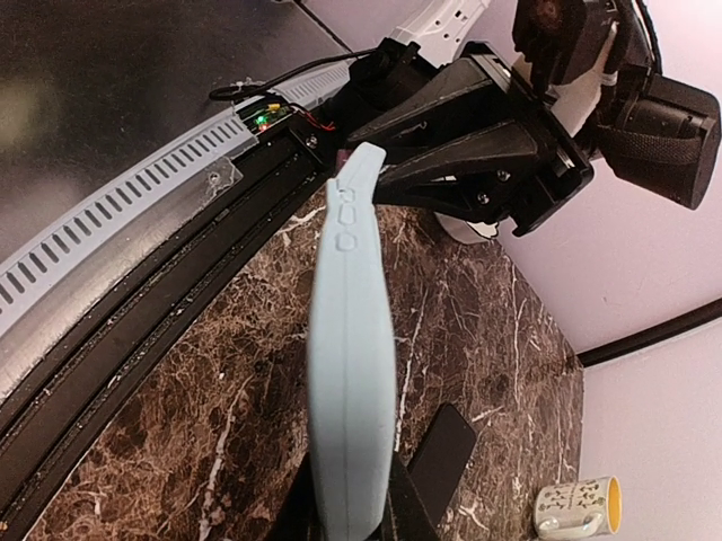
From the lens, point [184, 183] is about 12.0 inches away.
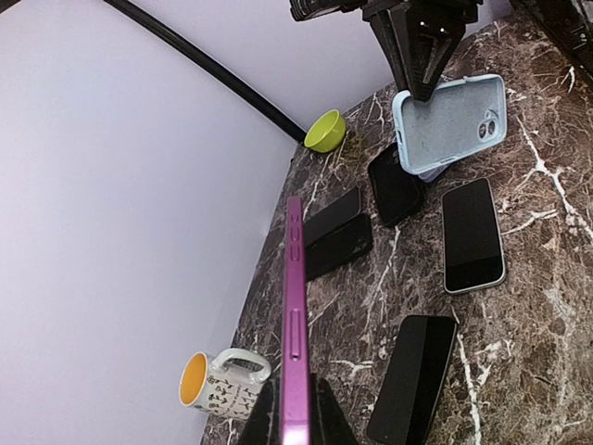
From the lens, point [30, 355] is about 15.6 inches away.
